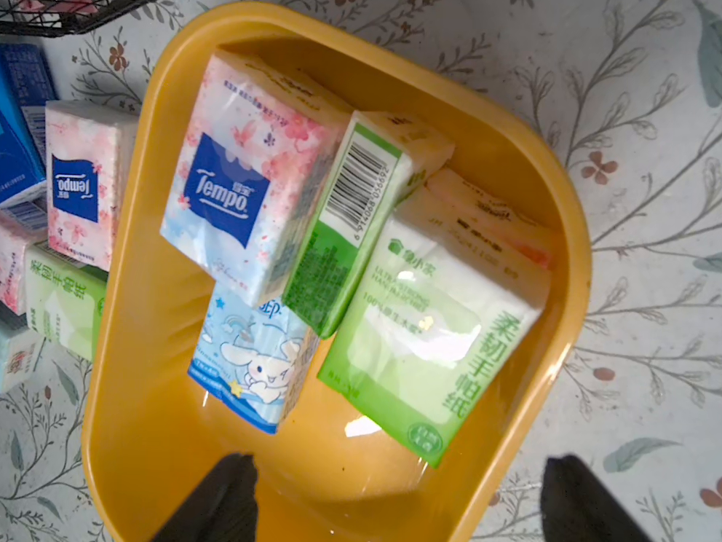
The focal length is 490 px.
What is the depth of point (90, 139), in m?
0.251
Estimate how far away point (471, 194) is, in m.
0.193
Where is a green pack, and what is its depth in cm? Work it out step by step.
Position in the image: (394, 150)
Opposite edges: (288, 307), (412, 119)
Apparent size = √((412 - 288)² + (307 - 119)²) = 225 px
Real size ≈ 8.1 cm
Depth = focal length · real size / apparent size = 490 · 8.1 / 225 = 17.6 cm
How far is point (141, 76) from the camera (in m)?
0.271
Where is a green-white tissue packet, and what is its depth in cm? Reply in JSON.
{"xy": [447, 302], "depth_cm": 15.3}
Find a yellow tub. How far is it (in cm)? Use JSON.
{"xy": [365, 527], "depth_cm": 25.8}
